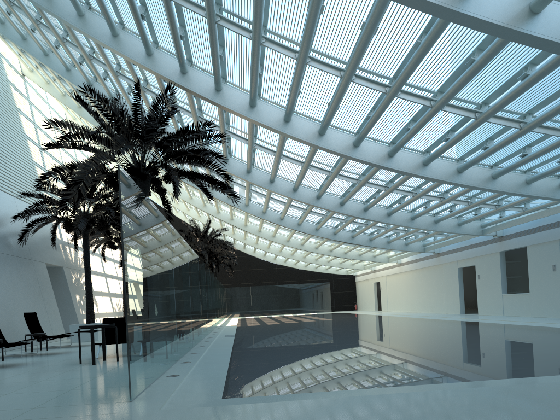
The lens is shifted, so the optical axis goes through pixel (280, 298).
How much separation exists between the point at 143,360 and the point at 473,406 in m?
3.88

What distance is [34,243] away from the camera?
19127 mm

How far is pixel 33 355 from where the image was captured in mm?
12348

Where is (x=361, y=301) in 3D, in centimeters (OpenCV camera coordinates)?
(723, 25, 4213)

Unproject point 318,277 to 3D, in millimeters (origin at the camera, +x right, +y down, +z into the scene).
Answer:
(3523, -1936, 43565)

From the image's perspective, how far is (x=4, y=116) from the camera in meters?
19.7

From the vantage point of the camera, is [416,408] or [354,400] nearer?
[416,408]

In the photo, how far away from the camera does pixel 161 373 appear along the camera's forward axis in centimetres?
724

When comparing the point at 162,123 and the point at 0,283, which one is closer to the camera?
the point at 162,123

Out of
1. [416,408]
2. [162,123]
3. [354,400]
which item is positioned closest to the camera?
[416,408]

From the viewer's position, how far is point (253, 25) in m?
8.75

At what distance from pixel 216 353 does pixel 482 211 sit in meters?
12.4

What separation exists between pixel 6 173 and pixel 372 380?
17880 mm

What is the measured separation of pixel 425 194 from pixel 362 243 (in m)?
9.70

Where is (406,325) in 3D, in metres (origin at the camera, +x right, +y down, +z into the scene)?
(4.66, 0.97, 17.57)

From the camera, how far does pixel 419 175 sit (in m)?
12.6

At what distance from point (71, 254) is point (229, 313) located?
769 inches

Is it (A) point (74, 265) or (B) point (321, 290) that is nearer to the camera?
(A) point (74, 265)

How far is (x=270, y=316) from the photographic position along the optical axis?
4078cm

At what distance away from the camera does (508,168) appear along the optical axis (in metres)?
11.9

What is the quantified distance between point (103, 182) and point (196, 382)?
305 inches

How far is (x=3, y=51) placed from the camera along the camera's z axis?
71.4 ft

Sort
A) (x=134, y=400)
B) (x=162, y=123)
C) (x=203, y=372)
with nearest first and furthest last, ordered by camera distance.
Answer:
(x=134, y=400) < (x=203, y=372) < (x=162, y=123)
